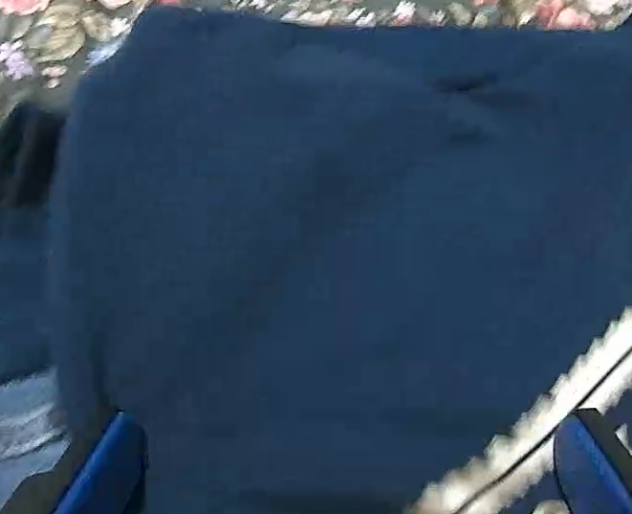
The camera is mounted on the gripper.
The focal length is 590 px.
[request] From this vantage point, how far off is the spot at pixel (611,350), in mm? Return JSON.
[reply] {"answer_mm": 113}
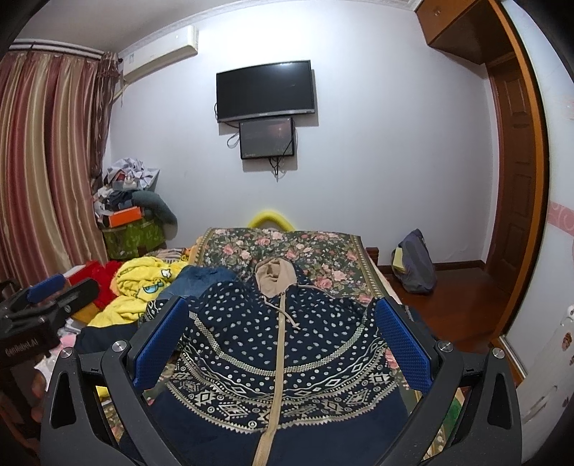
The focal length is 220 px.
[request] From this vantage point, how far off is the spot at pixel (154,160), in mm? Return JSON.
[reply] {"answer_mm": 1683}
